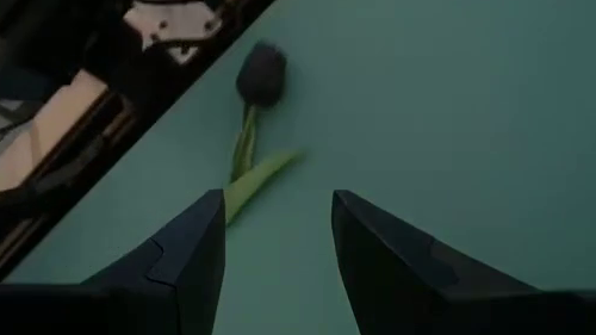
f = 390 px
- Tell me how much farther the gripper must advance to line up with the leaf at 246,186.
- ~13.6 cm
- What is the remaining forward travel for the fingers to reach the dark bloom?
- ~17.7 cm
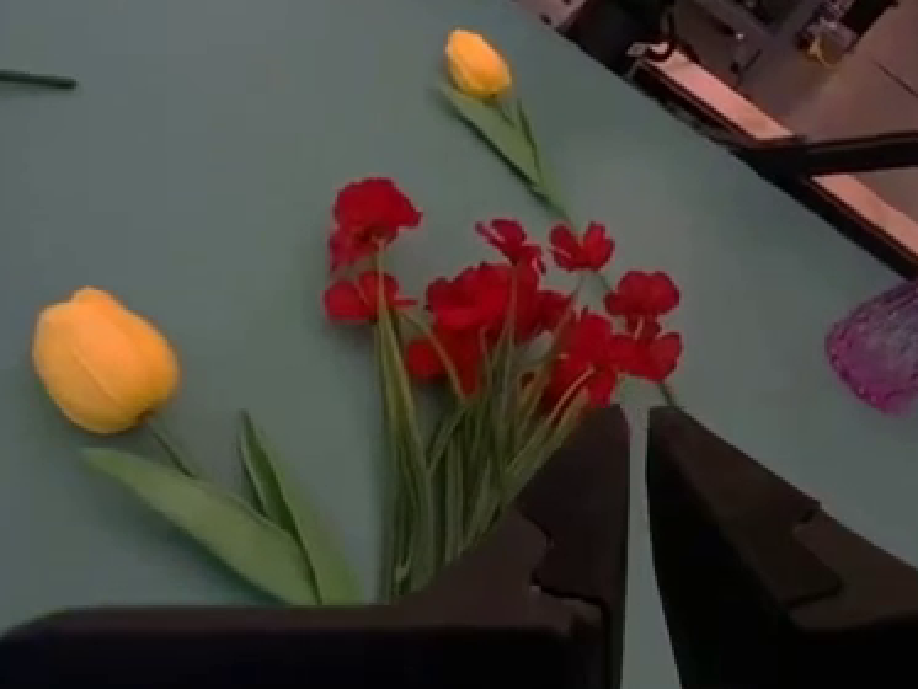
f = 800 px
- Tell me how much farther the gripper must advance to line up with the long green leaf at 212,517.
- ~11.9 cm
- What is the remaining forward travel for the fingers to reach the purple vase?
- ~36.8 cm
